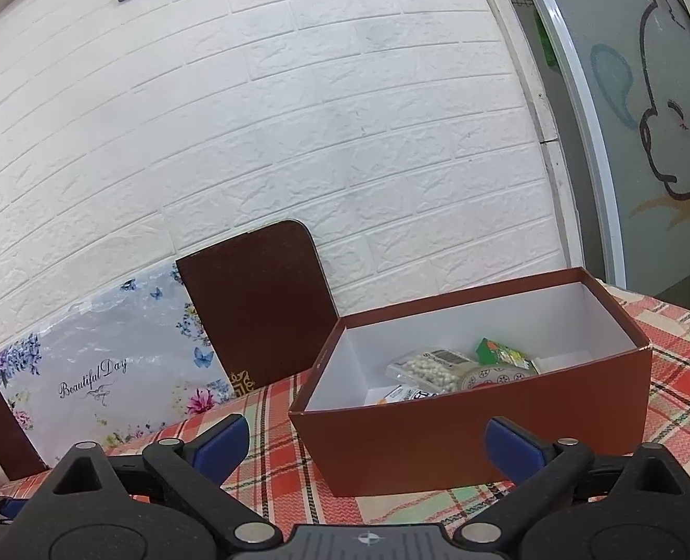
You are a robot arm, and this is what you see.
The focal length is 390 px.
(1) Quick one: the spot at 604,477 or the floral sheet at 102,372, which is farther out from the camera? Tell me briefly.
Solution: That would be the floral sheet at 102,372.
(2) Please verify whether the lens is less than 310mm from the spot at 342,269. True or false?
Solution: false
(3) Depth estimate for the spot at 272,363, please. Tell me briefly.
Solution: Somewhere near 571mm.
